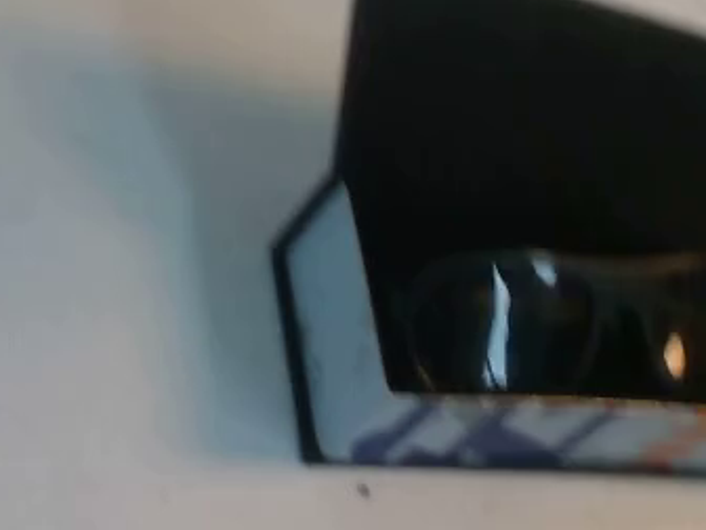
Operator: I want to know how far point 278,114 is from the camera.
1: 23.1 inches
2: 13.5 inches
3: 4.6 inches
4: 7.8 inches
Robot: 2
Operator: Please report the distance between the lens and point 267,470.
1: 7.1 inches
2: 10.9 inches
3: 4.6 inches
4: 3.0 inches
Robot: 2
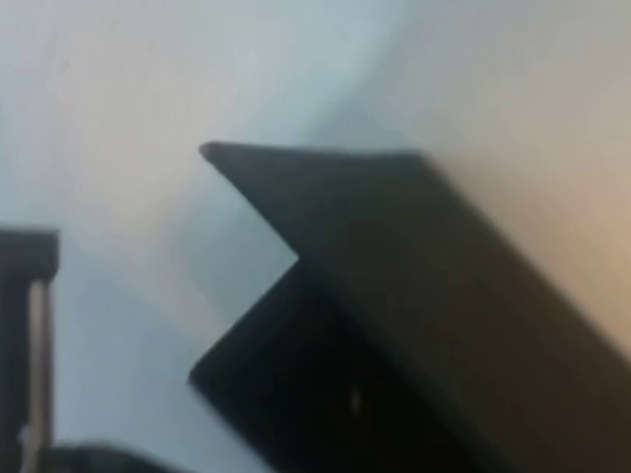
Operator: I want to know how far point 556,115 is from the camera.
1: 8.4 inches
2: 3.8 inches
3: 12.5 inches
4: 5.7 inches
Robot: 1
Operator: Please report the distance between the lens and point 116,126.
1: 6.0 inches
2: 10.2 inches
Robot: 2
